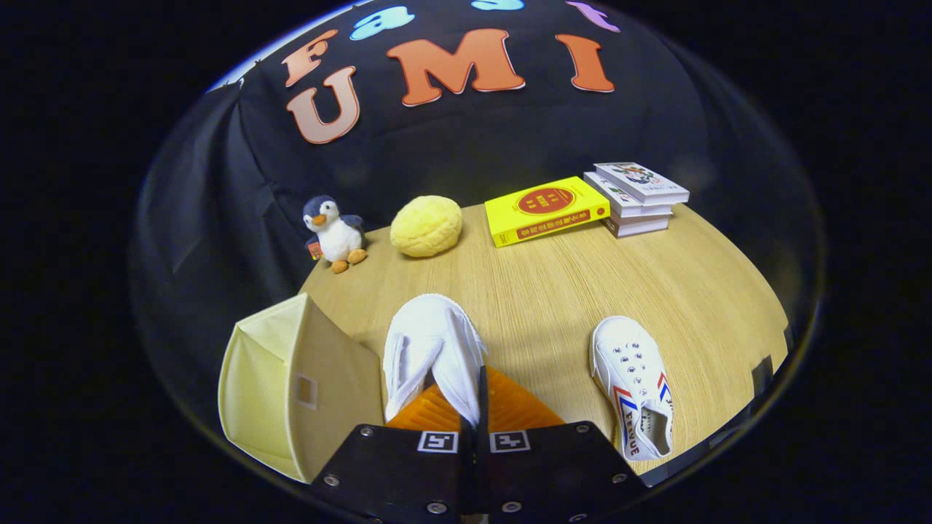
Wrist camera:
Would shifting the yellow book a little to the right in the picture bring it closer to the penguin plush toy there?
No

Suppose someone exchanges the positions of the yellow book and the penguin plush toy; where would the penguin plush toy sit relative to the yellow book in the photo, left or right?
Right

Suppose the image is mirrored across its horizontal midline. Is the pale yellow fabric storage box near (291,386) then right or left of centre?
Left

